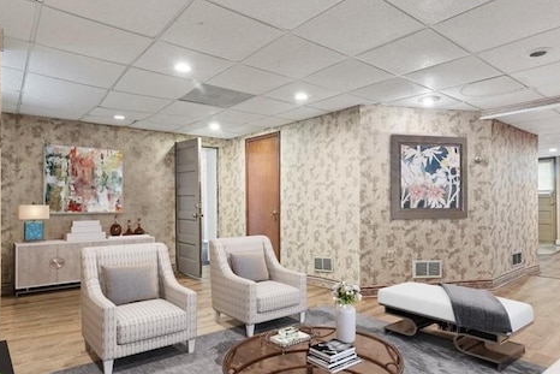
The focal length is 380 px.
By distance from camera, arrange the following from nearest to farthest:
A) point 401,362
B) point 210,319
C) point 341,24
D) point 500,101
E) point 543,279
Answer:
point 401,362, point 341,24, point 210,319, point 500,101, point 543,279

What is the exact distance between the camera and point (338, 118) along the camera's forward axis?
546cm

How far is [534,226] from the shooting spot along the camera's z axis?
22.0ft

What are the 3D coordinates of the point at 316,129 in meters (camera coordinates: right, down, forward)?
(0.56, -0.88, 5.78)

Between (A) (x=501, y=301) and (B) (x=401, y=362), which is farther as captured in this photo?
(A) (x=501, y=301)

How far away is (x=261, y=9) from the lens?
8.45 ft

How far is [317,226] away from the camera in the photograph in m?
5.69

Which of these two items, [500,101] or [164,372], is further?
[500,101]

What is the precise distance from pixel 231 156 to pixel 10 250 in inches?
154

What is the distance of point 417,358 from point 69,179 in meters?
5.58

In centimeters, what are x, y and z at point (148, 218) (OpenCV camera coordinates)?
(-236, 57, 686)

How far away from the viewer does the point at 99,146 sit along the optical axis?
6.37m

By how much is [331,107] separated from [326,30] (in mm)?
2384

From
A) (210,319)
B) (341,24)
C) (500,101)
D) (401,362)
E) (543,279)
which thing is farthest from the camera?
(543,279)

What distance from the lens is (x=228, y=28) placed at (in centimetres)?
286

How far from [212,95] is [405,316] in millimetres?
3275

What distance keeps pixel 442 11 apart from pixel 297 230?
402cm

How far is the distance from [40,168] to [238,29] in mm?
4570

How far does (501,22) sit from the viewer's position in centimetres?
272

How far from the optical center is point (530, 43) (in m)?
3.08

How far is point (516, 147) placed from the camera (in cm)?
626

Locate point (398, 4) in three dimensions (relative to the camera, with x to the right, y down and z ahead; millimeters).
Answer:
(785, -1206, 2512)
